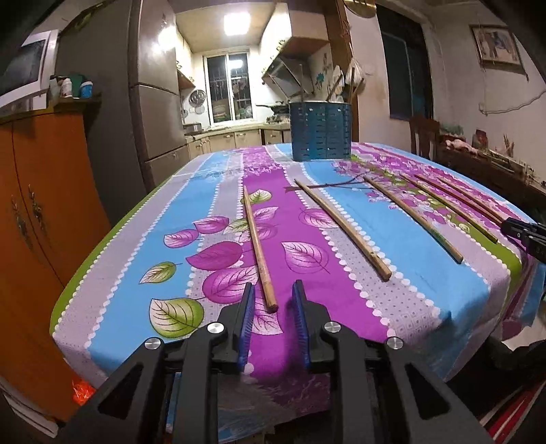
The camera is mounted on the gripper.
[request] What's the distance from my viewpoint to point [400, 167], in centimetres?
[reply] I'd estimate 41.5 cm.
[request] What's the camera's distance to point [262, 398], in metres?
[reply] It's 0.077 m away.
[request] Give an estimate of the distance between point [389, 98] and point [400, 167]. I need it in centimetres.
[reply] Looks like 165.3 cm.
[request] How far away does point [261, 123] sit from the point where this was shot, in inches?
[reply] It's roughly 117.3 in from the lens.
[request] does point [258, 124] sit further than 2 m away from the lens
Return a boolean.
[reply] True
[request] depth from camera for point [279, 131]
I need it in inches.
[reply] Its depth is about 69.4 in.
